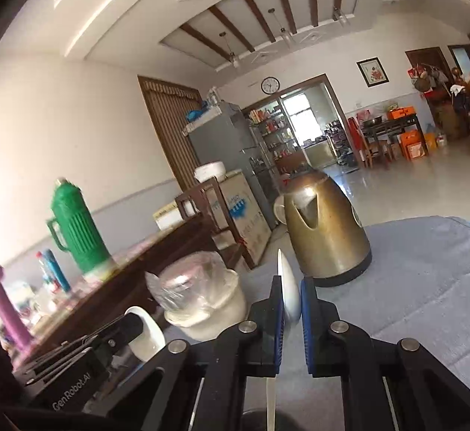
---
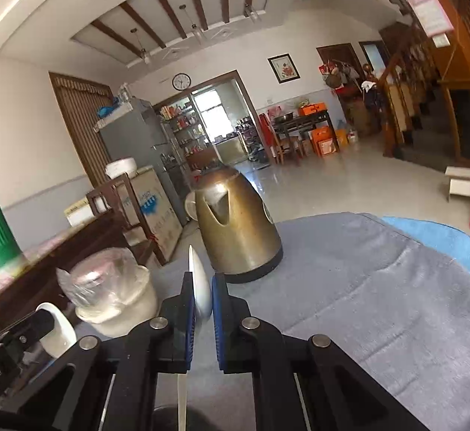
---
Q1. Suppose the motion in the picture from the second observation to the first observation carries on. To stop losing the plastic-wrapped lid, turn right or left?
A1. right

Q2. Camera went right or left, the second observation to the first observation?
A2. left

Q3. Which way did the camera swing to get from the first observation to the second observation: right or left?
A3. right

